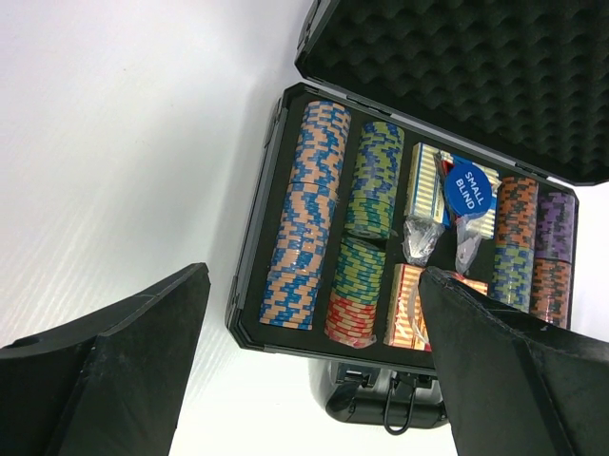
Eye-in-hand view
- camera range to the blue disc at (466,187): 31.4 cm
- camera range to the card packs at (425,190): 31.6 cm
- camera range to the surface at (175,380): 11.6 cm
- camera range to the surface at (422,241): 30.9 cm
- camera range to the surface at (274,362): 31.6 cm
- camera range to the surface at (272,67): 34.2 cm
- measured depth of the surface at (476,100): 31.2 cm
